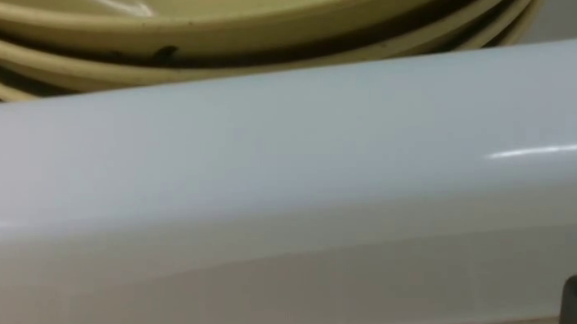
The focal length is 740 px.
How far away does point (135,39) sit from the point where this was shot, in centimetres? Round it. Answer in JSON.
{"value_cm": 17}
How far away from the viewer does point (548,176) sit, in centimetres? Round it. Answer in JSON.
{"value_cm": 12}
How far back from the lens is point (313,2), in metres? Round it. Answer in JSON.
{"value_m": 0.16}
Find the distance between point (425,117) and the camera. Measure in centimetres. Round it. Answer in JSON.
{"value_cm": 13}
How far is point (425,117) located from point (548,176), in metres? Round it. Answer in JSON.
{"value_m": 0.02}
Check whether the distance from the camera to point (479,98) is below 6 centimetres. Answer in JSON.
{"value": false}
